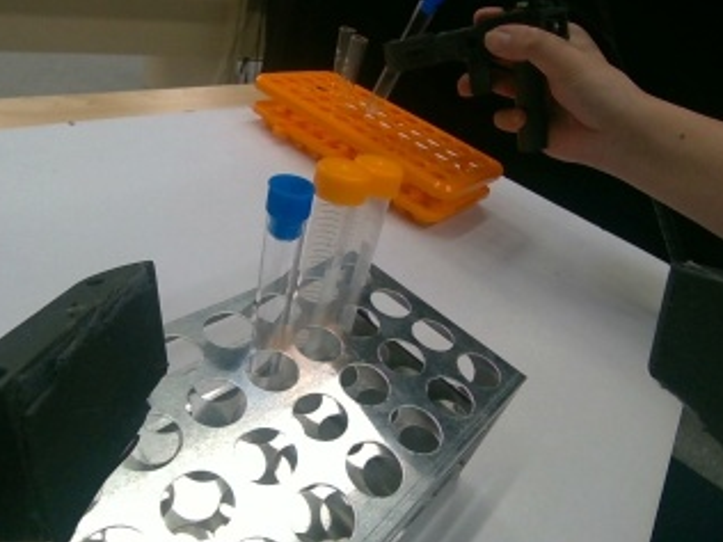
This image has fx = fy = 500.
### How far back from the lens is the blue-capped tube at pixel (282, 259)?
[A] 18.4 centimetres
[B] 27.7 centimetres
A

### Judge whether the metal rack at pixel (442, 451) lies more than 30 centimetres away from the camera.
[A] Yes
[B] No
B

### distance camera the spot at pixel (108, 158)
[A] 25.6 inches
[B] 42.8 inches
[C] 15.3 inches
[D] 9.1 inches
C

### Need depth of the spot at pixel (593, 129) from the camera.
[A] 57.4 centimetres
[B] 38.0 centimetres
B

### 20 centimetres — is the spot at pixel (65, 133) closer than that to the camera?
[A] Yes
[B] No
B

